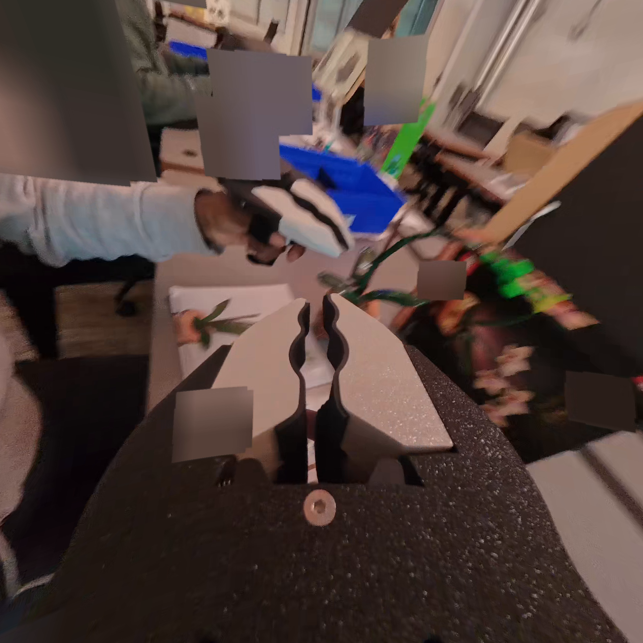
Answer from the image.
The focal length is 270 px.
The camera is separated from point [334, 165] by 72 centimeters.
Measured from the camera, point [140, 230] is 30 centimeters away.
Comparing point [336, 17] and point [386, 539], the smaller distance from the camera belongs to point [386, 539].
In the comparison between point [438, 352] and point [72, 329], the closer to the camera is point [438, 352].
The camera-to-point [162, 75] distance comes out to 69 centimeters.
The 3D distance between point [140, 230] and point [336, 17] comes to 681 centimeters.
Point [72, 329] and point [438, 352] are 128 centimeters apart.
